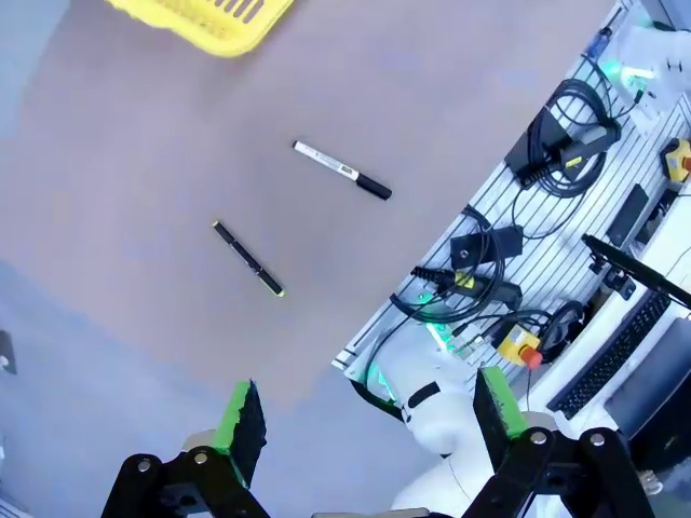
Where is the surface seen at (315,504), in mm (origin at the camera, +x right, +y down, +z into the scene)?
(-158, 1375, 1915)

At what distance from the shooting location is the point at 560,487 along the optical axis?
0.08m

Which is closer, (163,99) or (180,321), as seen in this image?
(163,99)

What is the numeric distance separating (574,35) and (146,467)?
2.149 feet

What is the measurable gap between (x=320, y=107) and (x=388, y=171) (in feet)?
0.38

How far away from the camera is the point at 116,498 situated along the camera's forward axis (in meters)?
0.08

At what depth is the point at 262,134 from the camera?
44.2 cm

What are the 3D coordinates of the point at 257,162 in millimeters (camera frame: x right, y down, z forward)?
(-104, -120, 455)

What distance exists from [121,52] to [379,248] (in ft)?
1.39

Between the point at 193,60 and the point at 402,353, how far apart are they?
1.913 feet

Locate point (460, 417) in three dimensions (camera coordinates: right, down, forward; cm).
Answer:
(17.3, 23.0, 53.0)

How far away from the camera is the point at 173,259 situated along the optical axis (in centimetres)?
48.5

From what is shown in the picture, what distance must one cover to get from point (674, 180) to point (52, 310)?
2242 mm

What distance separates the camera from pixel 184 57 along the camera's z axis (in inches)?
15.30

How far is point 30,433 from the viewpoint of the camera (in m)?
1.65

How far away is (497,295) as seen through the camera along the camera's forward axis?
28.52 inches

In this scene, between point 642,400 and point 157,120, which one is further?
point 642,400

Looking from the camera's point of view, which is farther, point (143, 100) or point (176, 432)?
point (176, 432)

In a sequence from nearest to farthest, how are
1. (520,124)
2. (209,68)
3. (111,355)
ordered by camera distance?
(209,68)
(520,124)
(111,355)

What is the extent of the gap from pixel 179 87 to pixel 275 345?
37.8 centimetres

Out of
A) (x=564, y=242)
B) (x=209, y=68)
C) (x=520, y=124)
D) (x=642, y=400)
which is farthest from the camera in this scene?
(x=642, y=400)

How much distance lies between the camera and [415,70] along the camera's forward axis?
436 millimetres

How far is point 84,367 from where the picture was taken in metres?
1.52
